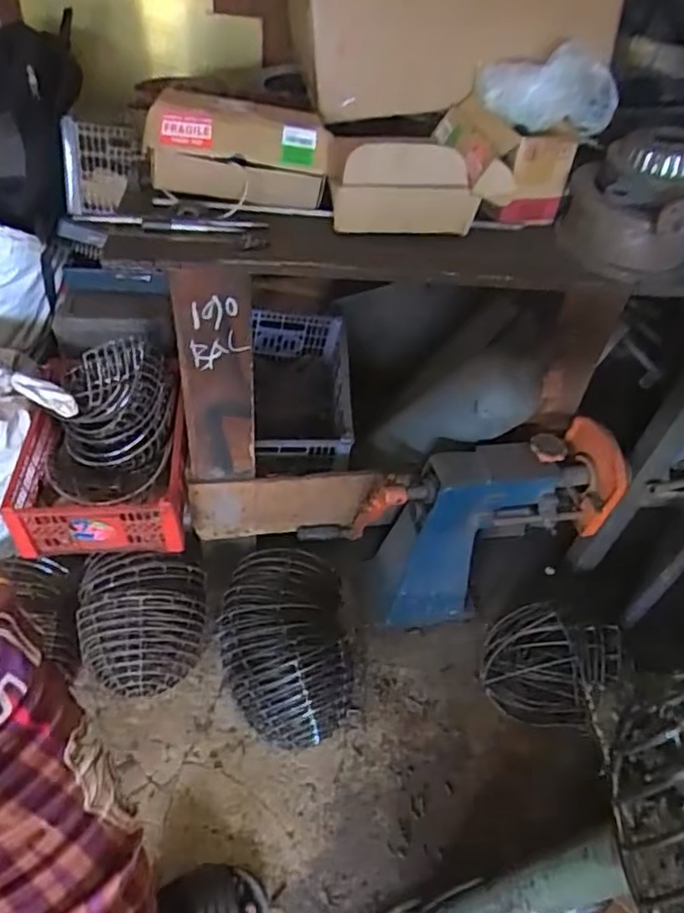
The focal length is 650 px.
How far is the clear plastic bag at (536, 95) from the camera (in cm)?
110.0
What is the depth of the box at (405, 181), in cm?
101.5
